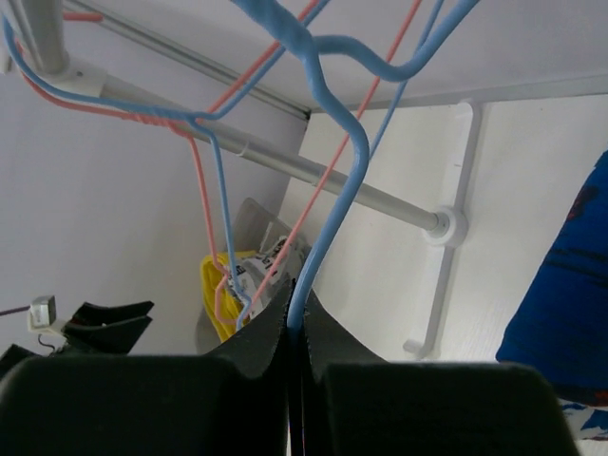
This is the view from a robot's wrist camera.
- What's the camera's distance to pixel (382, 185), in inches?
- It's 26.2 inches away.
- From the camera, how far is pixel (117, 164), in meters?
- Around 0.824 meters.
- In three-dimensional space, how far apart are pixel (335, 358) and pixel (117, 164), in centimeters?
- It's about 87.8 centimeters.
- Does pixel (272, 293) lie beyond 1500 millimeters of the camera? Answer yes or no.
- no
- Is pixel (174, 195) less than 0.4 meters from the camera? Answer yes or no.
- no
